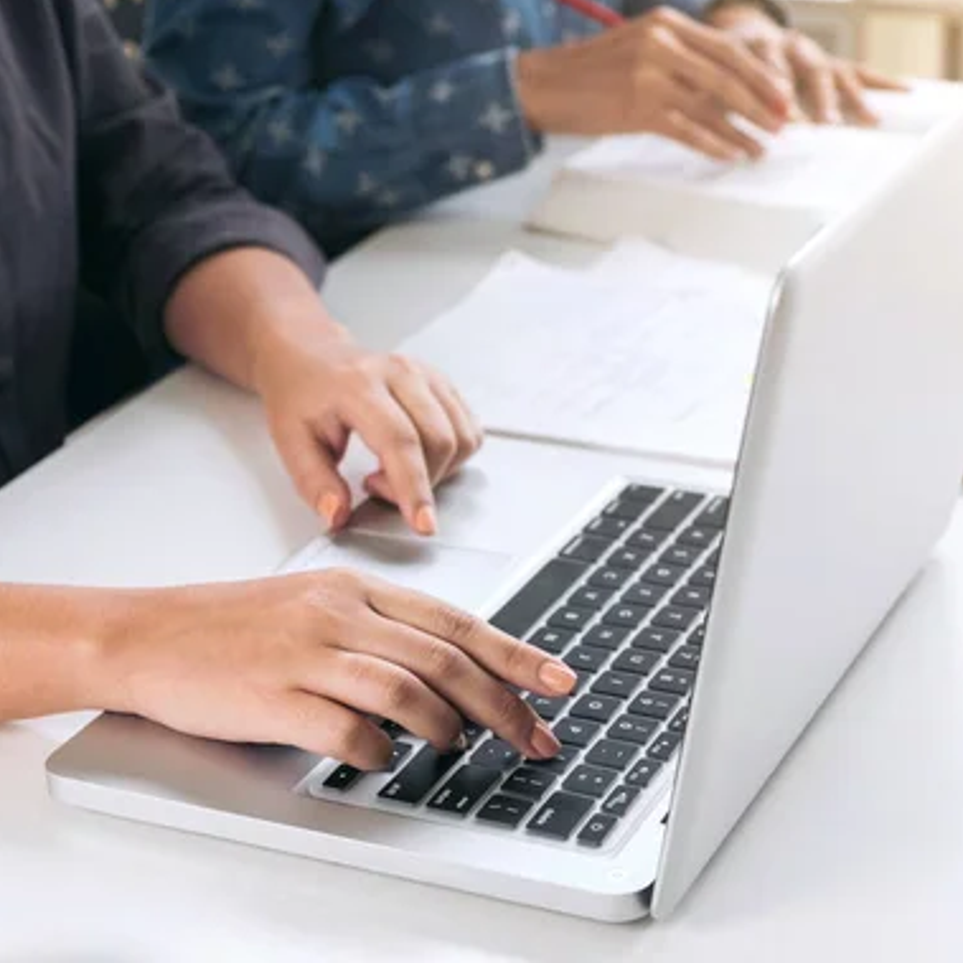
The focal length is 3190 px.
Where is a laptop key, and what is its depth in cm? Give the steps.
Pixel: (537, 598)
Edge pixels: (499, 628), (578, 562)
Size in pixels = √((578 − 499)² + (628 − 562)²) = 103 px
True size ≈ 4.5 cm
Distance = focal length × true size / size in pixels = 3190 × 4.5 / 103 = 139.4 cm
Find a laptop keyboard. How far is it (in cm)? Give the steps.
Pixel: (613, 659)
Edge pixels: (481, 821), (715, 501)
Size in pixels = √((715 − 481)² + (821 − 501)²) = 396 px
True size ≈ 16.6 cm
Distance = focal length × true size / size in pixels = 3190 × 16.6 / 396 = 133.7 cm
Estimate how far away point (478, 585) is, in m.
1.435
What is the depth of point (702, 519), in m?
1.471
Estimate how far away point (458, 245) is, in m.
1.854
